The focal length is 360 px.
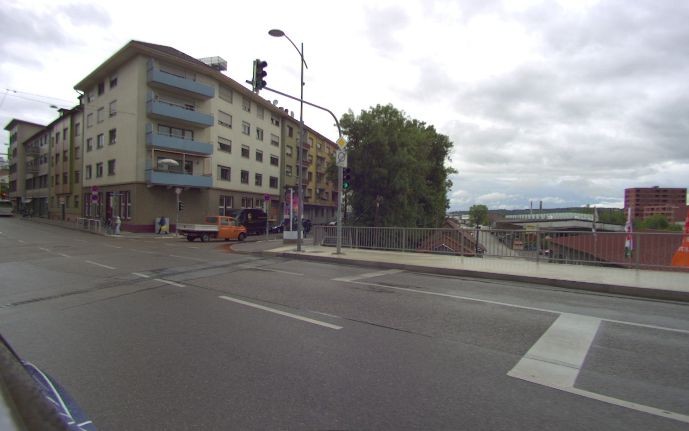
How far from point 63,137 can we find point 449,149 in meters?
59.4

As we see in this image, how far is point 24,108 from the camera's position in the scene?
6968 cm

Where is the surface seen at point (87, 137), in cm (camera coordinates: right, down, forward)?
(-3015, -895, 4279)

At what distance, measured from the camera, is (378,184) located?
3383 centimetres

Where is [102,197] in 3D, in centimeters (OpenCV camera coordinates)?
(-2399, -167, 3620)

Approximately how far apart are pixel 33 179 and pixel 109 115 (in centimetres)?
4162

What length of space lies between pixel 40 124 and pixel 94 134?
108ft

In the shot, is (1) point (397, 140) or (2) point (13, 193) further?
(2) point (13, 193)

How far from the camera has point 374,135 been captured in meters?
31.9

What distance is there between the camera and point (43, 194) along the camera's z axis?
196 ft

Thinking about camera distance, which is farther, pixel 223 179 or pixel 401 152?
pixel 223 179

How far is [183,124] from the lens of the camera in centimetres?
3363

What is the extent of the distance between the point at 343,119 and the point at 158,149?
2475 centimetres

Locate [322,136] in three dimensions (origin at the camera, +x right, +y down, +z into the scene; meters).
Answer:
(-3.17, -14.42, 68.07)

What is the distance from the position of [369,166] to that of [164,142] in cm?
1854

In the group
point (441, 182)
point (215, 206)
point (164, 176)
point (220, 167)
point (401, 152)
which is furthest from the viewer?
point (441, 182)

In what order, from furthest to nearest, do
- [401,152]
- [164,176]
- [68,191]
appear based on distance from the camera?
[68,191] → [164,176] → [401,152]

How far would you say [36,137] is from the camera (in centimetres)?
6409

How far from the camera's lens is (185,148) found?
33943 millimetres

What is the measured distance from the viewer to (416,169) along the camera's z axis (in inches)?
1725

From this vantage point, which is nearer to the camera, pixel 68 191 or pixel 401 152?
pixel 401 152

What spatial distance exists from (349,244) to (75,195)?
49.5 meters

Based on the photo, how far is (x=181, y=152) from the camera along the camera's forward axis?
3535 centimetres
